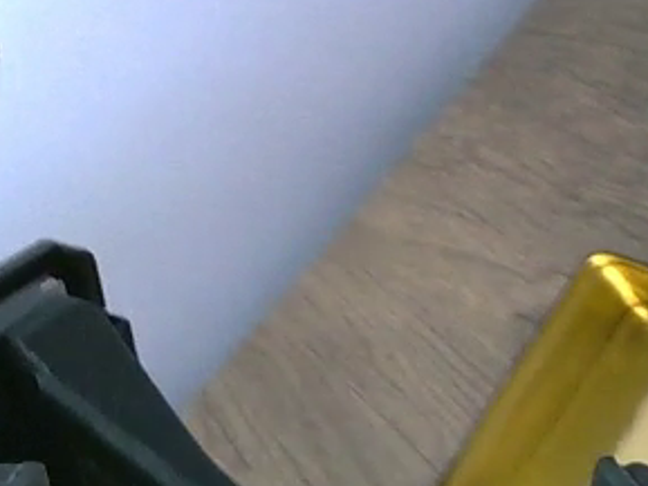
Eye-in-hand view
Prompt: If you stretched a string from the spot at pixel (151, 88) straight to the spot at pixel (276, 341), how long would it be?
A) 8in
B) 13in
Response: A

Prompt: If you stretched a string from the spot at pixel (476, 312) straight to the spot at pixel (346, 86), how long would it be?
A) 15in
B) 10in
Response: B

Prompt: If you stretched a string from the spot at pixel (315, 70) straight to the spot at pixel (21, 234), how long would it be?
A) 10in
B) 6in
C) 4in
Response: A

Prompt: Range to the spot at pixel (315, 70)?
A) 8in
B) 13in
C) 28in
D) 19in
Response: C

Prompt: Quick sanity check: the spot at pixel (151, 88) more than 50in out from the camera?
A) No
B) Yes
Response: A

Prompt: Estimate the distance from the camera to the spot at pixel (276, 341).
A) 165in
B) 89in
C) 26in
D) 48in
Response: C

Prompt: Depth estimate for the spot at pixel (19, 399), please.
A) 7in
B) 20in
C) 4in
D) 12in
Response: A

